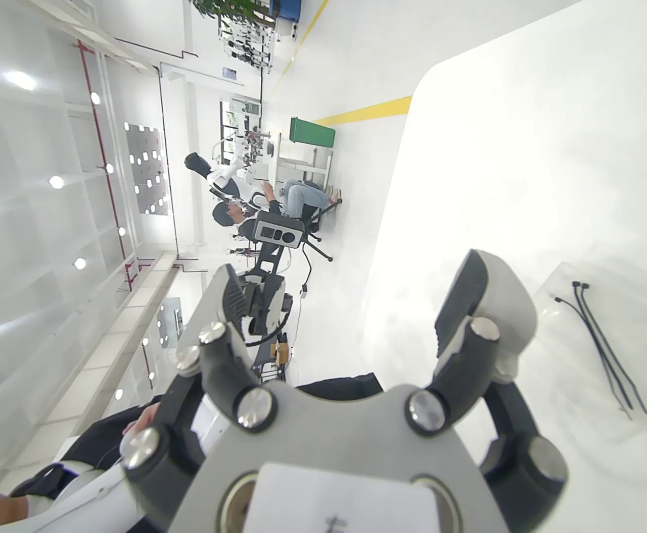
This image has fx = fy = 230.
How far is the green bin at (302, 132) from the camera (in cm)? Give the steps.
Physical size ≈ 48.4 cm
Edge pixels: (290, 128), (334, 136)
Size in pixels = √((334 - 290)² + (136 - 128)²) = 45 px
Distance = focal length × physical size / size in pixels = 230 × 48.4 / 45 = 247.4 cm
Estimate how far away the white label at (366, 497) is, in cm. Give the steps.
Physical size ≈ 3.6 cm
Edge pixels: (252, 497), (434, 497)
Size in pixels = 434 - 252 = 182 px
Distance = focal length × physical size / size in pixels = 230 × 3.6 / 182 = 4.5 cm
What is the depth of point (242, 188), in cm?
262.6
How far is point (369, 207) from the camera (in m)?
1.843
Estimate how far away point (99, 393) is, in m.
3.690
